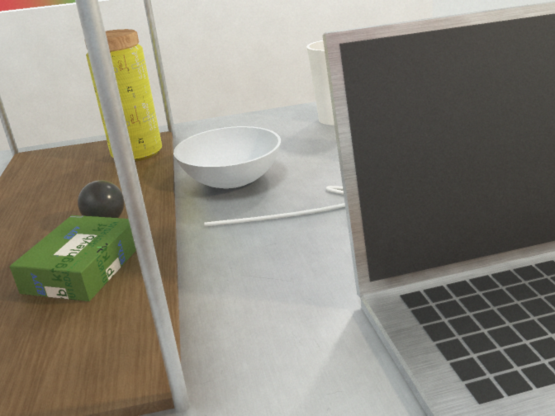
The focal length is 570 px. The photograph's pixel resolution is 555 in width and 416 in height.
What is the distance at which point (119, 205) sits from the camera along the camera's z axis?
1.852ft

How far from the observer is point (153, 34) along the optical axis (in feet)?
2.462

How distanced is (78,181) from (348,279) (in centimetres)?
37.6

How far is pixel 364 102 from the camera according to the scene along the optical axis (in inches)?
15.97

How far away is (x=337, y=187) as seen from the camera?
61.8cm

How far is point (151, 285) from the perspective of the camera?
31.6cm

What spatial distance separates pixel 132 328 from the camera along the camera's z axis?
0.426 metres

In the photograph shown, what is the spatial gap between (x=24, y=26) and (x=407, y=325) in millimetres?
938

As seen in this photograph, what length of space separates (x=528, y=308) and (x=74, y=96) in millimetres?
955

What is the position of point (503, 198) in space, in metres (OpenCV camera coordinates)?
(0.176, -0.007, 0.440)

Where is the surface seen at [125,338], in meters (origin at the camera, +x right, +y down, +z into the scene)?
(-0.111, 0.095, 0.417)

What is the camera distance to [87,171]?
0.710m

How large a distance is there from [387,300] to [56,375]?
9.38 inches

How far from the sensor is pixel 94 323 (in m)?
0.436

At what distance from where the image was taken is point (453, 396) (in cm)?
33.5

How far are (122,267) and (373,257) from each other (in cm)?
22.3

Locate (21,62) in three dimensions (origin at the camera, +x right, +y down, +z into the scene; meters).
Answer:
(-0.472, -0.269, 1.063)

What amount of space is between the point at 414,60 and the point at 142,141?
0.403 m
